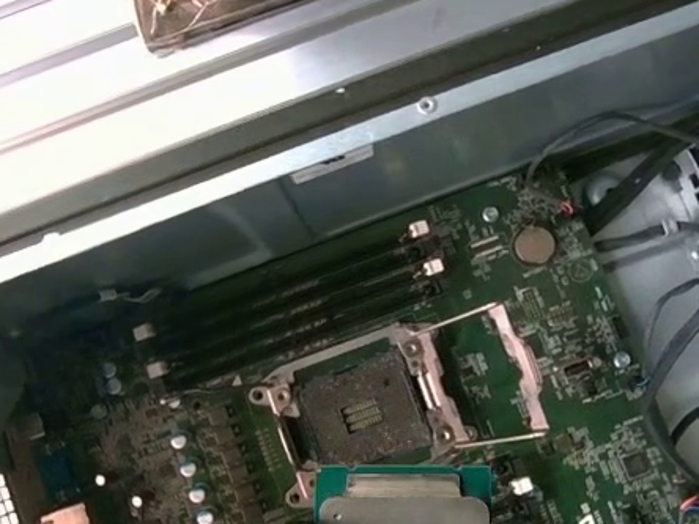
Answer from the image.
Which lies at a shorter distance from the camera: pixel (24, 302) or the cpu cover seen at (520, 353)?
pixel (24, 302)
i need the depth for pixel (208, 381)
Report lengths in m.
0.324
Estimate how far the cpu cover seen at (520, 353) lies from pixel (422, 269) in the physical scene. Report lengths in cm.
6.5
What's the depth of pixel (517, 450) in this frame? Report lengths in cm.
30.9
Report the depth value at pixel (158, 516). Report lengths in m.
0.314
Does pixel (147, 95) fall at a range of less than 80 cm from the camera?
yes
